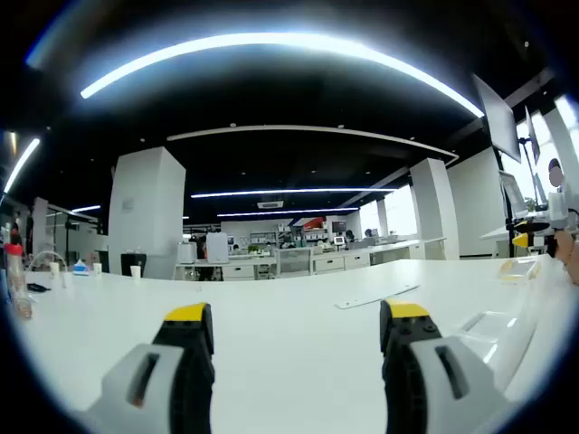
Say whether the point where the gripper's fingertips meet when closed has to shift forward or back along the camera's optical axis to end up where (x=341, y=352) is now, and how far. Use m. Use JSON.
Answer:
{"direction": "forward", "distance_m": 0.121}

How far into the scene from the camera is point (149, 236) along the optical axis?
2.17m

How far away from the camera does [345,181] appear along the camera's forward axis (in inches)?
198.01

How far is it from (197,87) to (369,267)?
2547mm

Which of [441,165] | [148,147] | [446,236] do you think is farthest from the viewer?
[441,165]

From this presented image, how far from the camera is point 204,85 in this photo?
66.48 inches

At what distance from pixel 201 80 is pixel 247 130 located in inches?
46.63

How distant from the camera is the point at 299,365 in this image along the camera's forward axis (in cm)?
21.8

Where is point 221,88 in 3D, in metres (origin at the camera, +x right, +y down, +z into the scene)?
(-0.875, -1.546, 1.805)

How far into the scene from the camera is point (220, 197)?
16.345 feet

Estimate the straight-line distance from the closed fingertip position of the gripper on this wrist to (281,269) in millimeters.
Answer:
2262

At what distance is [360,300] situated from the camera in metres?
0.50

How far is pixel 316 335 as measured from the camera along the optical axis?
1.050 ft

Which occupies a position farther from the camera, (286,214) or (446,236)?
(286,214)

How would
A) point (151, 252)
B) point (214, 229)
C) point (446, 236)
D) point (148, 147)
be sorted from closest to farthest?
1. point (151, 252)
2. point (148, 147)
3. point (446, 236)
4. point (214, 229)

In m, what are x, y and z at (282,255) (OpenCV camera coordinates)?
(-0.133, 0.477, 2.285)

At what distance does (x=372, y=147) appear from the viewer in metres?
3.48

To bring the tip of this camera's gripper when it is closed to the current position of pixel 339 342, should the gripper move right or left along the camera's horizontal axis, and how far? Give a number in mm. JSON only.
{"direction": "right", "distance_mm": 85}

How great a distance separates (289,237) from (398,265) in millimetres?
4172

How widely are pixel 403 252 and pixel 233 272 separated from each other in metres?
2.72

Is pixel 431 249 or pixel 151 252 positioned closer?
pixel 151 252

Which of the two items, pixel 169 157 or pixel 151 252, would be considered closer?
pixel 151 252

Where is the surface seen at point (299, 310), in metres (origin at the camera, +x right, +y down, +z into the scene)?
(0.017, 0.262, 0.484)

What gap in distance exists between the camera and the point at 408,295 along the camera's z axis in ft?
1.49

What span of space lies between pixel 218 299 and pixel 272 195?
465.1 cm

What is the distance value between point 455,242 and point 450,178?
5.967ft

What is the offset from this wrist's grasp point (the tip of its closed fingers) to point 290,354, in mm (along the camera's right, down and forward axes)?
(-2, 178, 129)
